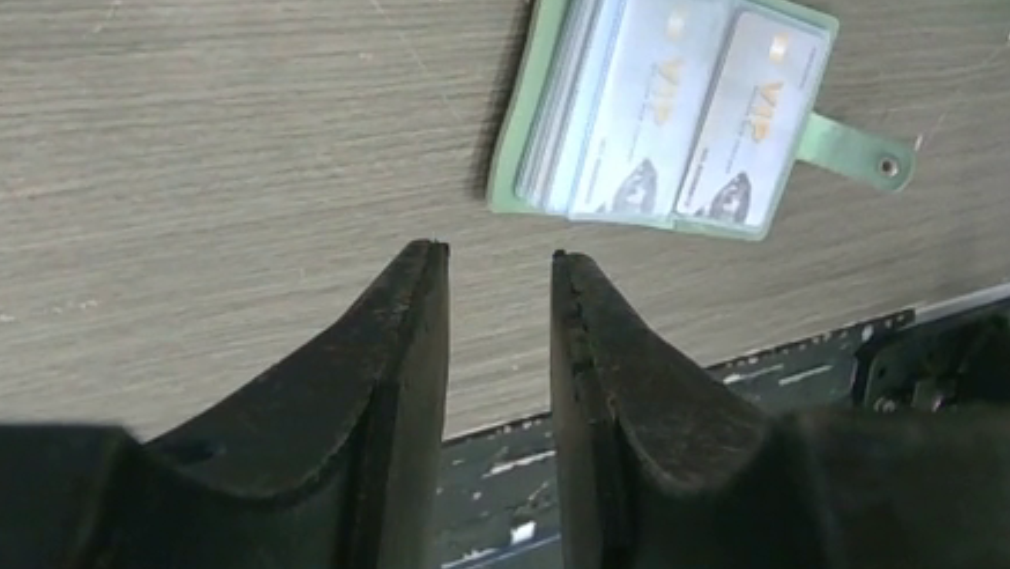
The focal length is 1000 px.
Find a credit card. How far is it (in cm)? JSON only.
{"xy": [766, 82], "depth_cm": 41.2}
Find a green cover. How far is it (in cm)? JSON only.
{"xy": [840, 149], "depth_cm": 44.6}
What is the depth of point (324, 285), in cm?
34.1
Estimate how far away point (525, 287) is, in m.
0.390
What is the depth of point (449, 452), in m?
0.393
